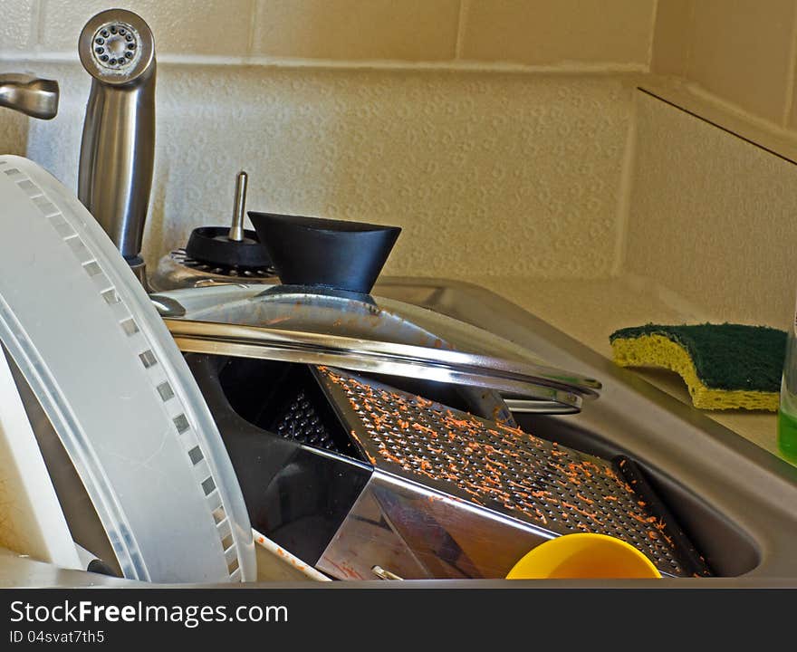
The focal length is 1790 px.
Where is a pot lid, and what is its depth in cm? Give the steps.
Location: (364, 339)
Edges: (150, 299), (600, 386)
Apparent size = sqrt((600 - 150)**2 + (386 - 299)**2) = 458 px
Real size ~ 23.0 cm
Distance = focal length * real size / apparent size = 1790 * 23.0 / 458 = 89.9 cm
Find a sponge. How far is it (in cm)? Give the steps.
Location: (710, 361)
Edges: (609, 338), (781, 374)
Apparent size = sqrt((781 - 609)**2 + (374 - 338)**2) = 176 px
Real size ~ 10.7 cm
Distance = focal length * real size / apparent size = 1790 * 10.7 / 176 = 108.8 cm
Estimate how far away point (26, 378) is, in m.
0.716
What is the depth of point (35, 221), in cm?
74.2
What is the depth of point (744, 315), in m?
1.268
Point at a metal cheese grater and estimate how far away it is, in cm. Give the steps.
Location: (509, 470)
Edges: (321, 386), (707, 568)
Apparent size = sqrt((707 - 321)**2 + (568 - 386)**2) = 427 px
Real size ~ 22.0 cm
Distance = focal length * real size / apparent size = 1790 * 22.0 / 427 = 92.2 cm
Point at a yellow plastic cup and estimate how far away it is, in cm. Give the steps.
Location: (584, 560)
Edges: (515, 563), (649, 560)
Apparent size = sqrt((649 - 515)**2 + (563 - 560)**2) = 134 px
Real size ~ 5.9 cm
Distance = focal length * real size / apparent size = 1790 * 5.9 / 134 = 78.8 cm
